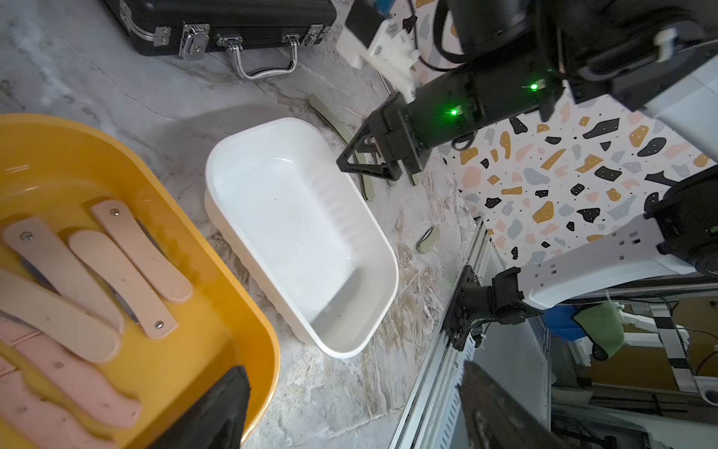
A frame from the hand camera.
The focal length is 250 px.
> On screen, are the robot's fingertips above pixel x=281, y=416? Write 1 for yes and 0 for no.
1.
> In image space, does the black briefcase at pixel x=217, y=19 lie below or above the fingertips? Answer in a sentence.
In the picture, the black briefcase at pixel x=217, y=19 is above the fingertips.
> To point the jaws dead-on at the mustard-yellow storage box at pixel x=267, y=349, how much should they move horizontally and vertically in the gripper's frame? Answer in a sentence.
In the gripper's frame, pointing the fingers straight at the mustard-yellow storage box at pixel x=267, y=349 calls for a shift of 75 mm left and 95 mm down.
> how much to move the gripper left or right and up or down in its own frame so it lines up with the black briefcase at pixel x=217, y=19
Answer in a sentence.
To center the black briefcase at pixel x=217, y=19 on the tool axis, the gripper moves 145 mm left and 157 mm up.
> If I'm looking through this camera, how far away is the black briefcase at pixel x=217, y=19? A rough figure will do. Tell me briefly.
266 mm.
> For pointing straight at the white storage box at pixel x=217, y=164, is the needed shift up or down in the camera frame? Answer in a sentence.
Go up.
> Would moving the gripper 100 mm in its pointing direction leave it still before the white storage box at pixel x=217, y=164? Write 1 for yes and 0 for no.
1
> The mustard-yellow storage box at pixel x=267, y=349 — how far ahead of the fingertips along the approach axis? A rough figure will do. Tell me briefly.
90 mm in the pointing direction.
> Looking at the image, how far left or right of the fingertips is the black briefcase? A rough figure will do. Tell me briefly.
145 mm left to line up with the black briefcase.
